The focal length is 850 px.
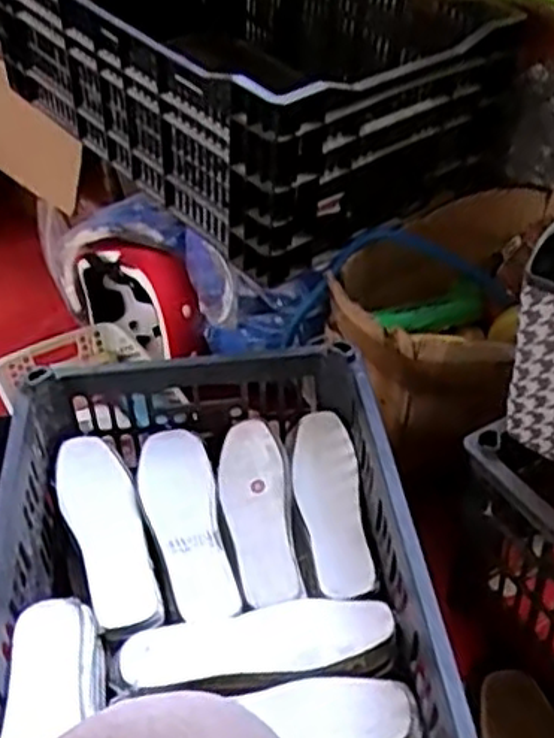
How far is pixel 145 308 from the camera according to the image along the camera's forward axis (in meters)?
1.26

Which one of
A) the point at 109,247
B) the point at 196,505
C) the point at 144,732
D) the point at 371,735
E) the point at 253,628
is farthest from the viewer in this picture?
the point at 109,247

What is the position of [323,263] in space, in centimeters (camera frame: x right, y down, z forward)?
(5.5, -12.5, 101.1)

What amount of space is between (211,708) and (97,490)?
50.3cm

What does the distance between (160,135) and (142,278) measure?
0.24m

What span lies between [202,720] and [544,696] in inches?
22.39

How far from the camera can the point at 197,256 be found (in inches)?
43.24

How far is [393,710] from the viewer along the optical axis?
25.89 inches

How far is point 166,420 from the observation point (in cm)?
90.9

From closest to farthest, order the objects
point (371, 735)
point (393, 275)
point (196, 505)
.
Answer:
point (371, 735)
point (196, 505)
point (393, 275)

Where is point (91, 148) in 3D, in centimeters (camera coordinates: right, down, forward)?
(-25.3, -30.1, 117.1)

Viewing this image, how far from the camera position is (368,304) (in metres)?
1.05

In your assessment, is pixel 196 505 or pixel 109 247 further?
pixel 109 247

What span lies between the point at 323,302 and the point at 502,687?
476 millimetres

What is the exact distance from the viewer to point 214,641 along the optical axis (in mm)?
723

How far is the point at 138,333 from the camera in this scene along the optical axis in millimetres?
1308

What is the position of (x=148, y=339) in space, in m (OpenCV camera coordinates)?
(-0.196, -0.045, 1.310)

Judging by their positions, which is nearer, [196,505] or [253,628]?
[253,628]

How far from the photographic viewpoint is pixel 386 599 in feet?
2.39

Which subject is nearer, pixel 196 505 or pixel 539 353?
pixel 539 353

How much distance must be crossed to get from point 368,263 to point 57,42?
52.1 centimetres

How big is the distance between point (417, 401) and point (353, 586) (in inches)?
9.50

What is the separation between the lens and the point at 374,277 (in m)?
1.03
